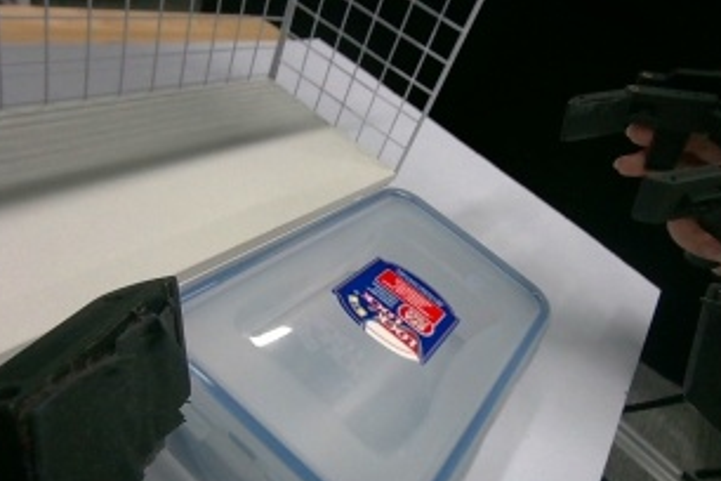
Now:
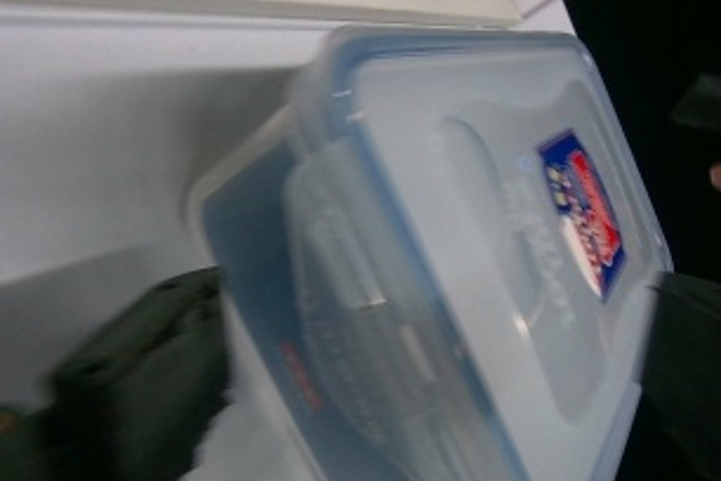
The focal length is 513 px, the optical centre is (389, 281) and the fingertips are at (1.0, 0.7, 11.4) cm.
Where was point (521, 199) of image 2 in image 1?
[315, 330]
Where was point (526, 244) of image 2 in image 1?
[325, 355]
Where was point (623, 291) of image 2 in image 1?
[458, 342]
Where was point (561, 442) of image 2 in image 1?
[379, 471]
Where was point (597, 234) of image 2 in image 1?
[411, 319]
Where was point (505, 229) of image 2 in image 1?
[303, 355]
